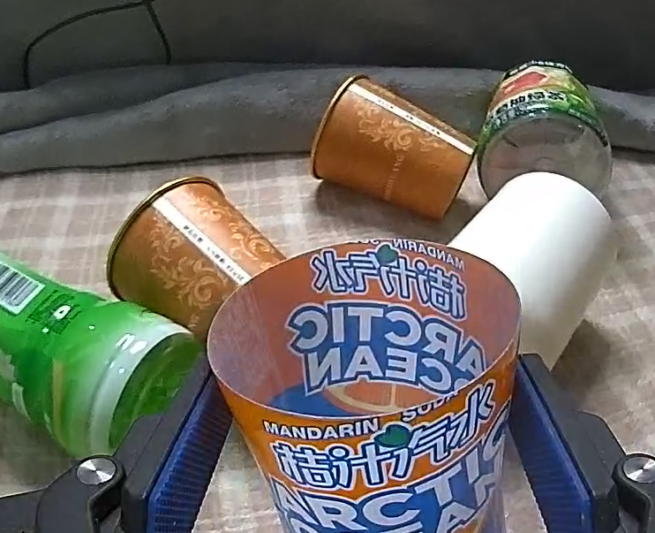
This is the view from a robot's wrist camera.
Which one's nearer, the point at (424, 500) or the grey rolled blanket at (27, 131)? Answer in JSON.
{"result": "point at (424, 500)"}
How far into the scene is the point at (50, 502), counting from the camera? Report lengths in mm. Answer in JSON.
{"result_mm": 72}
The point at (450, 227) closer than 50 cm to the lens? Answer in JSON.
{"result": true}
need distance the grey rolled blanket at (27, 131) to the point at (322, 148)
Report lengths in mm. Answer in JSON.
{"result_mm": 204}
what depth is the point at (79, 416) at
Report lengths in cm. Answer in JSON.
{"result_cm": 16}
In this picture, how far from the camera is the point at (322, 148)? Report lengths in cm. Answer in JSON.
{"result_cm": 31}
